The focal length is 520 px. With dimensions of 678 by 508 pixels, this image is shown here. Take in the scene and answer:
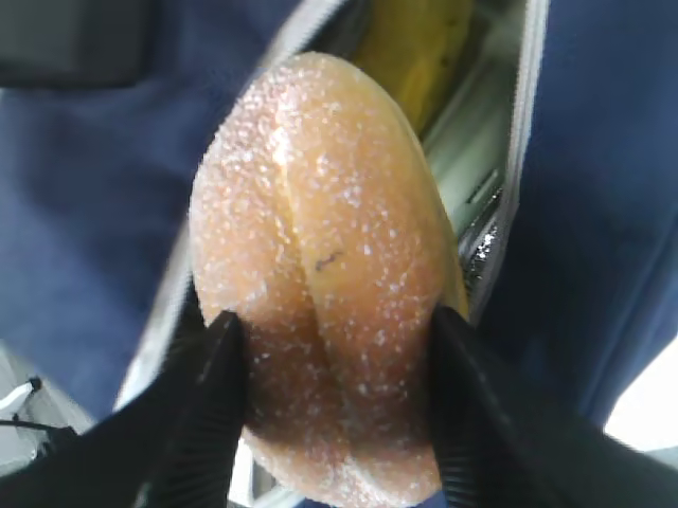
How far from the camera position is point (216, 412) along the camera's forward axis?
3.45 inches

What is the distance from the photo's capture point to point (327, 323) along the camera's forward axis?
0.10 meters

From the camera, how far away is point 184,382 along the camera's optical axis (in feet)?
0.28

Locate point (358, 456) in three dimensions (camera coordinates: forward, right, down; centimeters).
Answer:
(10.4, 0.3, 4.4)

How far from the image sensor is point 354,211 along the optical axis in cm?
9.7

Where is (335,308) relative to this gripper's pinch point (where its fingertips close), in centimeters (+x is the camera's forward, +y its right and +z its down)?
(-2.3, 0.0, -1.1)

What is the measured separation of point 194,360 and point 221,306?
1.7 cm

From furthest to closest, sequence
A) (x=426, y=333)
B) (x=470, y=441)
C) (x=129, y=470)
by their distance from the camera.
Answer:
(x=426, y=333) → (x=470, y=441) → (x=129, y=470)

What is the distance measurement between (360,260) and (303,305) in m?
0.01

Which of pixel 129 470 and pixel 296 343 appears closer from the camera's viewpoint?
pixel 129 470

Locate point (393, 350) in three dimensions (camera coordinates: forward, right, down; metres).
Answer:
(0.100, 0.010, 0.022)

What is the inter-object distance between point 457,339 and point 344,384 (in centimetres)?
2.3

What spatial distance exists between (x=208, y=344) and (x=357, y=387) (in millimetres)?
30

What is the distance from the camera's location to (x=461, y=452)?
90mm

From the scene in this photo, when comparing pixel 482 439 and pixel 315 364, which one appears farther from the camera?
pixel 315 364

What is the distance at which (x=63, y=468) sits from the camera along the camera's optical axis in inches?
2.52

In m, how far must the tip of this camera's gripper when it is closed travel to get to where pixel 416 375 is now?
0.02

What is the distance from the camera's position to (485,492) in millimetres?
76

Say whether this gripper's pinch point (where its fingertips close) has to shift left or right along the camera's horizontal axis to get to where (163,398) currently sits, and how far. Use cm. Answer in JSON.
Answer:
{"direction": "left", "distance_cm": 2.6}

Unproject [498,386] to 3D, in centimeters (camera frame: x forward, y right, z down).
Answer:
(8.4, 2.5, 2.4)

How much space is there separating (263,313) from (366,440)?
32 millimetres

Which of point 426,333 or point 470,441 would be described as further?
point 426,333

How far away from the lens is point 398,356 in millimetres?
100

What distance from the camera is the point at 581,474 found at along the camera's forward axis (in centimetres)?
6.1

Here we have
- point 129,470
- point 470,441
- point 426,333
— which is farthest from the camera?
point 426,333

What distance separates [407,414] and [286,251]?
40 millimetres
